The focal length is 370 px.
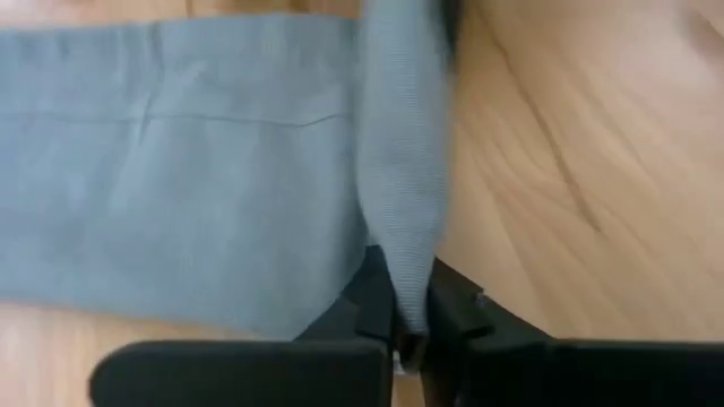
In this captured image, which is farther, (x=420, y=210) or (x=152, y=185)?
(x=152, y=185)

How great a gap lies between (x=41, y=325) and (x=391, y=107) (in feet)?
0.458

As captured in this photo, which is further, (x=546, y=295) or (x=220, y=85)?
(x=220, y=85)

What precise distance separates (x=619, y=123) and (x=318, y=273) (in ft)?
0.357

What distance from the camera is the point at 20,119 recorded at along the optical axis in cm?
15.9

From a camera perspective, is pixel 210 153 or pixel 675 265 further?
pixel 210 153

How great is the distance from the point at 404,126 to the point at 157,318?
10.2 centimetres

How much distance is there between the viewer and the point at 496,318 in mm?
65

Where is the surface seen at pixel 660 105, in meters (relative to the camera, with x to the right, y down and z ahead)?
(0.096, -0.033, 0.118)

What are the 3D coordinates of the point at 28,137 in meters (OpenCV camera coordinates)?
(-0.144, -0.030, 0.155)

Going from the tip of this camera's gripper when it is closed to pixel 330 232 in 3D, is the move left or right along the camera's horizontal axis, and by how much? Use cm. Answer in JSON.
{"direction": "left", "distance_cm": 2.1}

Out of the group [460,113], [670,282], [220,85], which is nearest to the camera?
[670,282]

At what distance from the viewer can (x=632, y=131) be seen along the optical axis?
4.58 inches

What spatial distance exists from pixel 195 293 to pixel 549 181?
12.1cm

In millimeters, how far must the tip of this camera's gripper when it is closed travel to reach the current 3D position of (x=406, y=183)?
26

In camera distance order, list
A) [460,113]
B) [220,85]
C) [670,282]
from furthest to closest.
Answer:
[220,85], [460,113], [670,282]

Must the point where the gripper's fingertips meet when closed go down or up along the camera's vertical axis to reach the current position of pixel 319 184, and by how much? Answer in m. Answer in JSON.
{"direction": "up", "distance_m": 0.027}

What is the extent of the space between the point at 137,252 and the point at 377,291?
10.0 centimetres

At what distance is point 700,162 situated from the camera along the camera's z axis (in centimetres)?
11.0

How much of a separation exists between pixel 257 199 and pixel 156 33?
0.100 metres

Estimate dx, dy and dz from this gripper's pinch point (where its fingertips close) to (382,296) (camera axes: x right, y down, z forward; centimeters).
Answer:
(-0.7, -0.1, -3.6)

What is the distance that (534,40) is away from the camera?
13.4cm

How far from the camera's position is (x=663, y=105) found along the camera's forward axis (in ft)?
0.387

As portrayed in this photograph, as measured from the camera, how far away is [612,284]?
0.335ft

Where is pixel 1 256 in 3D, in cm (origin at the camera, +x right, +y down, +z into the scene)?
(-13.6, 1.8, 13.6)

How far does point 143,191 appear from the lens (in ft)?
0.452

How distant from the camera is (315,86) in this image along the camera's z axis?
142 mm
